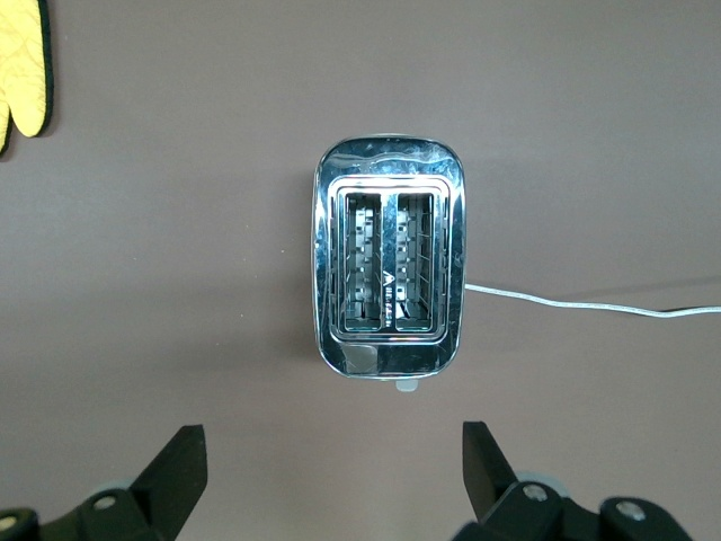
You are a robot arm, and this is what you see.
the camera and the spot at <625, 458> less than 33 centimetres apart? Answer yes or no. No
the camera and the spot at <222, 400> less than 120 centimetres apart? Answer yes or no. Yes
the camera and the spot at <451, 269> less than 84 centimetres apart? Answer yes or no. Yes
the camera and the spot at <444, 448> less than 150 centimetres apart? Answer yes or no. Yes
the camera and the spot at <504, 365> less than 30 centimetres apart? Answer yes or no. No
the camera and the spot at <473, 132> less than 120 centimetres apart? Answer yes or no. Yes
